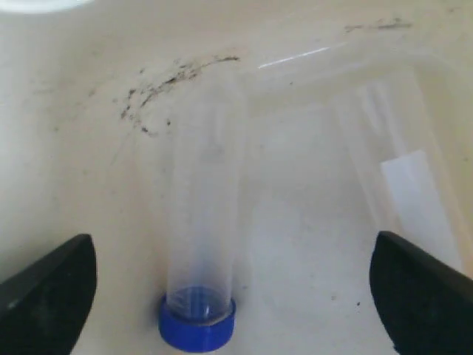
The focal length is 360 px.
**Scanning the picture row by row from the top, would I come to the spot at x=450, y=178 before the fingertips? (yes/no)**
Yes.

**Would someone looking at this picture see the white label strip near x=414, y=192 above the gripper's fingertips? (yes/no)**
Yes.

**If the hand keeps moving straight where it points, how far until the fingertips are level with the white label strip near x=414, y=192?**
About 3.0cm.

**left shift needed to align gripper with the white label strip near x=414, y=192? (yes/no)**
No.

